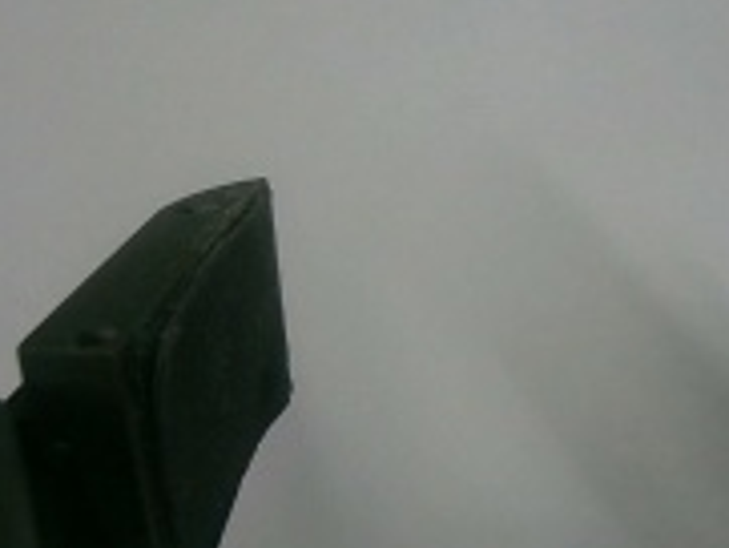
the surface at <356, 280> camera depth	15.5 centimeters
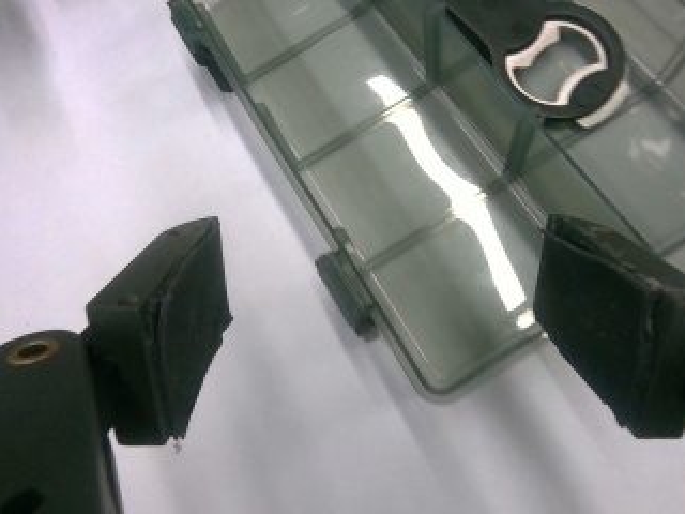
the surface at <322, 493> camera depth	15.0 centimeters
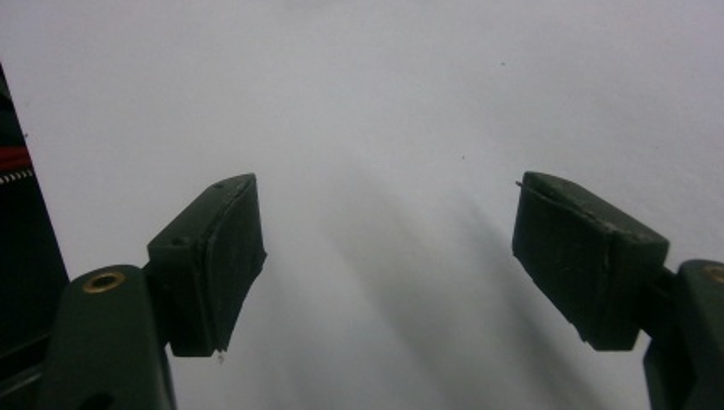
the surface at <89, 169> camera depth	16.5 centimeters
